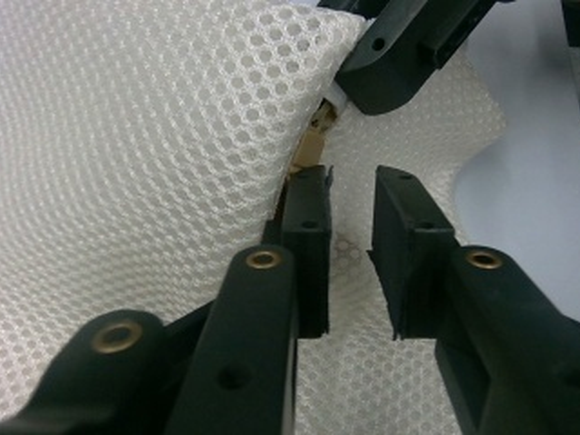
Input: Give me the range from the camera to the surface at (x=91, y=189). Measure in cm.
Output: 12.0
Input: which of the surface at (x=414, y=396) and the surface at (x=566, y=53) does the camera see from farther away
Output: surface at (x=566, y=53)
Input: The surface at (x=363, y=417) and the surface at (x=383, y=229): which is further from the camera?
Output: surface at (x=363, y=417)
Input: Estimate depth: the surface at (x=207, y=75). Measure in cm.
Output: 10.1
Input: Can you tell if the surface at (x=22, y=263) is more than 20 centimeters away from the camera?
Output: no
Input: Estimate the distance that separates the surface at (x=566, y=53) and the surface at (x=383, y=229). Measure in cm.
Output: 20.5
